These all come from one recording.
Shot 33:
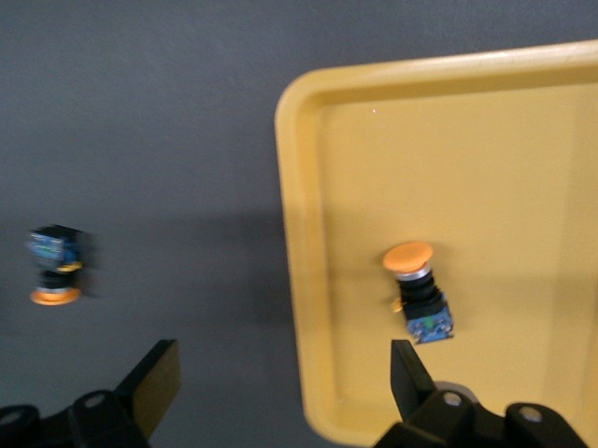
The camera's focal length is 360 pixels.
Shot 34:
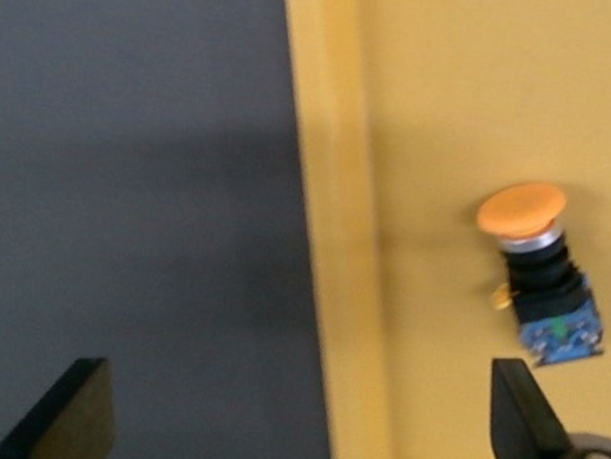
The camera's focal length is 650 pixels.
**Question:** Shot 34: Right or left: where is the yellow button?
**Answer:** right

